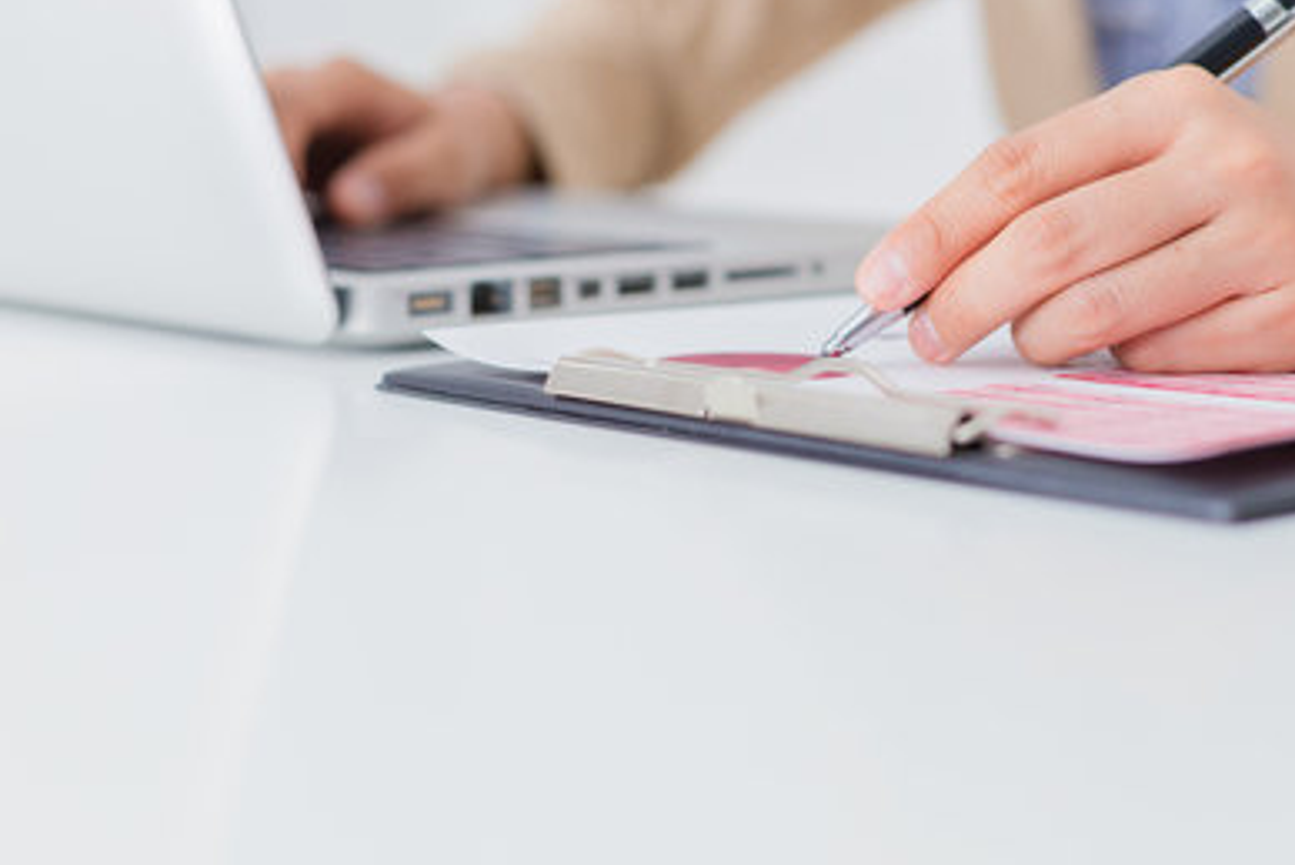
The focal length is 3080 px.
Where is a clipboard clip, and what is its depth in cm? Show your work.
Location: (779, 402)
Edge pixels: (552, 372), (1012, 412)
Size in pixels = √((1012 − 552)² + (412 − 372)²) = 462 px
Physical size ≈ 8.3 cm
Distance from the camera = focal length × physical size / size in pixels = 3080 × 8.3 / 462 = 55.3 cm
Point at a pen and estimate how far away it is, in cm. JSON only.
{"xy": [1209, 58], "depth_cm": 65.3}
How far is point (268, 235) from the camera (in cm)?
65.5
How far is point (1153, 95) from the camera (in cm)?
61.8
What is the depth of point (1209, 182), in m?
0.61
